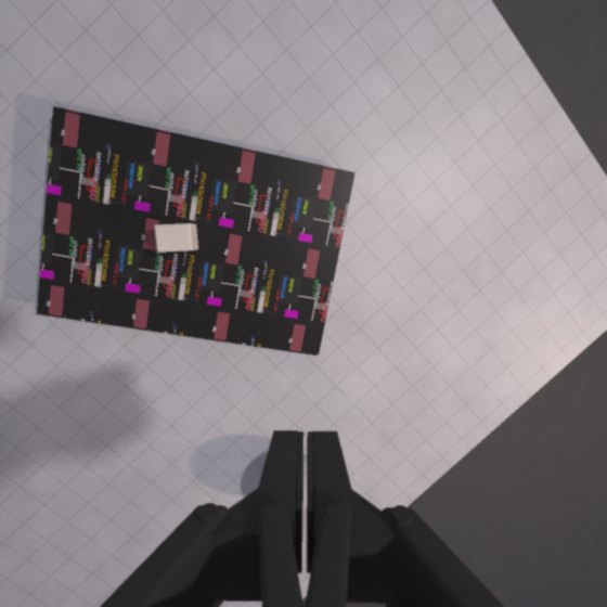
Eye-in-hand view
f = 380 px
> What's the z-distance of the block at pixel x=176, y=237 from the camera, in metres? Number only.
0.296
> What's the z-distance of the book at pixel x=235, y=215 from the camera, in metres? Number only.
0.329
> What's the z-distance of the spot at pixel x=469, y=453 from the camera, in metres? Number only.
1.140
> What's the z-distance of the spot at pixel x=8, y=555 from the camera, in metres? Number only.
0.386
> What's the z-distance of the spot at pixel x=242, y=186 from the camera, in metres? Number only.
0.325
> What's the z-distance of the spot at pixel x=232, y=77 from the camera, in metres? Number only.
0.332
